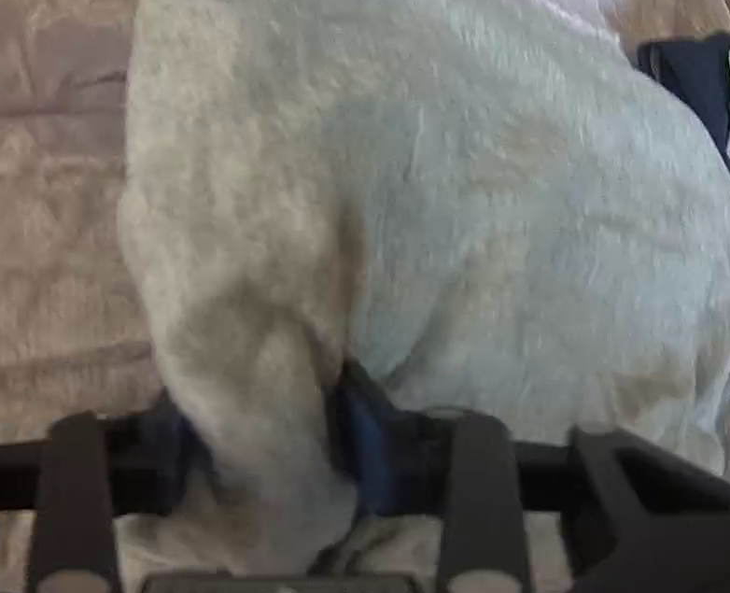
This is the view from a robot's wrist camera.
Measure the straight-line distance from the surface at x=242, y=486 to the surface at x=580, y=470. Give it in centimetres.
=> They're about 6.4 centimetres apart.
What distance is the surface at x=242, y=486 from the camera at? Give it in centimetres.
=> The surface at x=242, y=486 sits about 12.6 centimetres away.
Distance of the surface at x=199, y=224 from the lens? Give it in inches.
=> Depth: 5.4 inches.
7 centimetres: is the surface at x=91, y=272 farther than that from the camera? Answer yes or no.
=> yes
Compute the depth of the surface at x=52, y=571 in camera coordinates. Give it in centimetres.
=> The depth is 6.3 centimetres.
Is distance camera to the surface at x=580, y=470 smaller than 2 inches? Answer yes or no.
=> no
